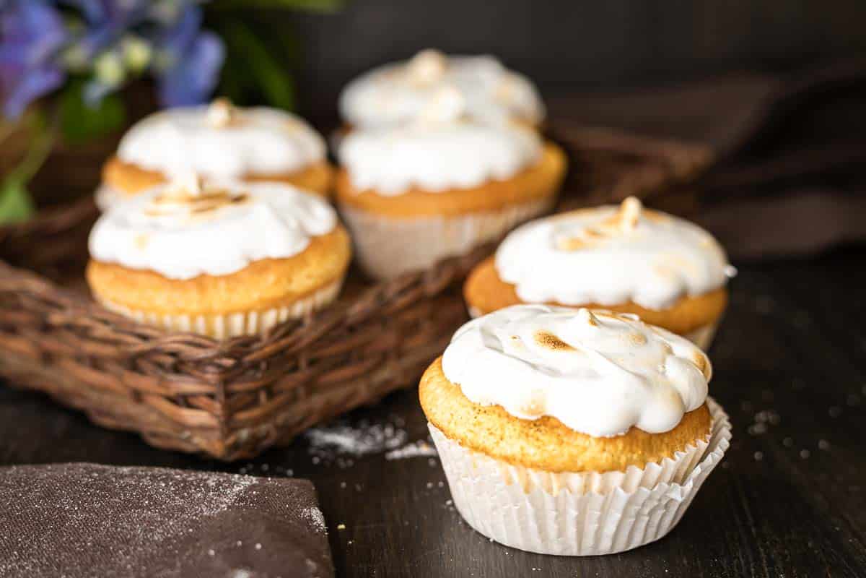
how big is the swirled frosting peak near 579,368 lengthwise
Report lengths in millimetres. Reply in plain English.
Roughly 62 millimeters.
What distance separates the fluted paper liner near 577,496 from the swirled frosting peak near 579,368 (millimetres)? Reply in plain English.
I'd say 30 millimeters.
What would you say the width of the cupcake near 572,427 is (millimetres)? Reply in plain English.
Somewhere near 73 millimeters.
